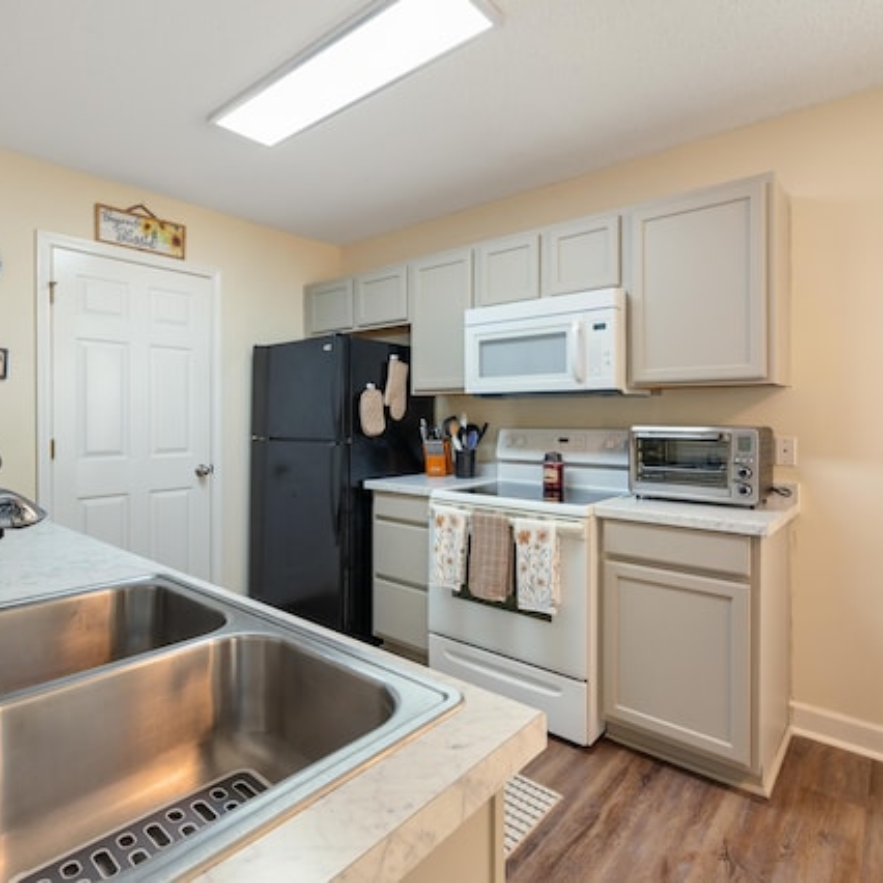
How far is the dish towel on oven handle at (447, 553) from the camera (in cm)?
247.9
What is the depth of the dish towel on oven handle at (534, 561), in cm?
221.3
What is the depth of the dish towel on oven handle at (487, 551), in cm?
234.8
